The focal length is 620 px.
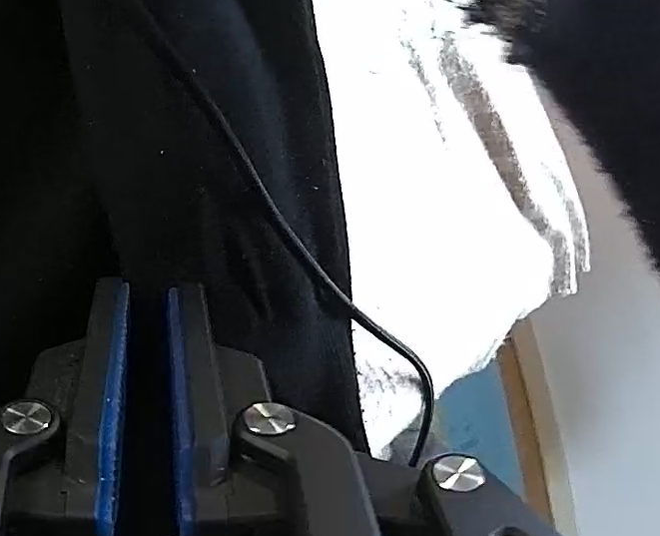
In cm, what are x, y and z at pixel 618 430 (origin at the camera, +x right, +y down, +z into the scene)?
(59.5, 34.0, 111.5)

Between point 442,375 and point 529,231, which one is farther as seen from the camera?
point 529,231

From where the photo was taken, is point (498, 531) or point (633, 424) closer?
point (498, 531)

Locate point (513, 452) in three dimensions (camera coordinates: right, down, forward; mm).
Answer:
(388, 378, 1179)

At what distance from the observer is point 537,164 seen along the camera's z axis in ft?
1.654

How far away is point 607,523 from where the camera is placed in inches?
44.75

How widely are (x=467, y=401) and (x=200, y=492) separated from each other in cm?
107.1

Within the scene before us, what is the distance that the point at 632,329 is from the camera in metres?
1.084

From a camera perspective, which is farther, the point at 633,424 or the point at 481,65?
the point at 633,424

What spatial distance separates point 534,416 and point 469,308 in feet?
3.251

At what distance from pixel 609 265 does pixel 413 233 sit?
93.8cm

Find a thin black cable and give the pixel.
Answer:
(250,175)

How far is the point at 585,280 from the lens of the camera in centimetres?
113.2

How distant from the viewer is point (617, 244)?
42.74 inches

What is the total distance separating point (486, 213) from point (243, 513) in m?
0.339

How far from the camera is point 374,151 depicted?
0.300 m

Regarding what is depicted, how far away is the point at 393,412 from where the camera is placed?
260 mm

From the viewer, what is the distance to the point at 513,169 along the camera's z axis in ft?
1.483
